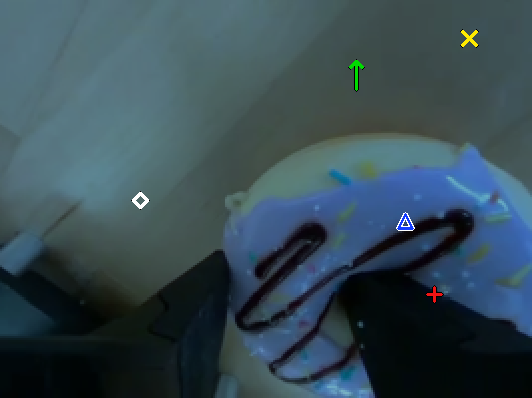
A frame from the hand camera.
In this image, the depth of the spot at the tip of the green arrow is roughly 3 in.
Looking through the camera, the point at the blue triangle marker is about 3 in away.
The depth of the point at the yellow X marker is 3 in.
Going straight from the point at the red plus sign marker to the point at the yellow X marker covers 2 in.
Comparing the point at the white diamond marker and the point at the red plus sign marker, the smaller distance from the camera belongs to the point at the red plus sign marker.
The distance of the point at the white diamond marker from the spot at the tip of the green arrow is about 3 in.
